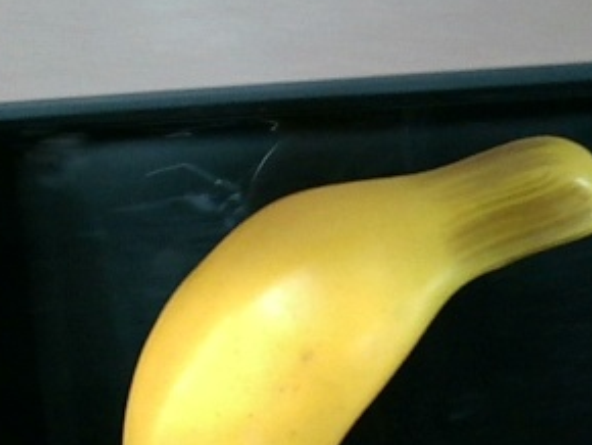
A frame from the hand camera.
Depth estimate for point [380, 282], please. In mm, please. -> Approx. 128 millimetres
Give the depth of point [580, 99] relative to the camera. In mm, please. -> Approx. 265 millimetres
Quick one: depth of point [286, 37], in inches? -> Approx. 10.4 inches
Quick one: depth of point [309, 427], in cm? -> Approx. 12.9 centimetres
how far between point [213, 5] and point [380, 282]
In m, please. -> Approx. 0.163 metres
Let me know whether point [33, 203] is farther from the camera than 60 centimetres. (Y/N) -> N
